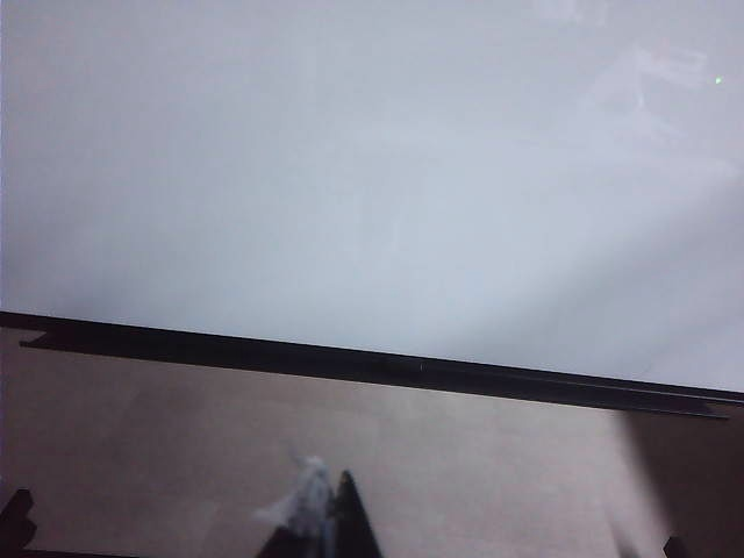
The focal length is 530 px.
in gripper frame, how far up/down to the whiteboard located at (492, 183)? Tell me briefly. Move 4.9 cm down.
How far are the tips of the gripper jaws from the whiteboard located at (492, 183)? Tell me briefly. Around 33.4 cm to the whiteboard located at (492, 183).
